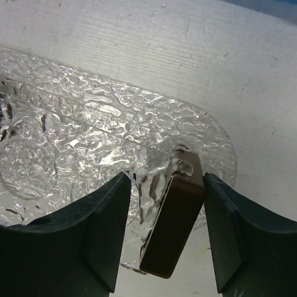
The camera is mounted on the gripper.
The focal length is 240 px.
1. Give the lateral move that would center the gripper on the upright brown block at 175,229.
0.005 m to the right or so.
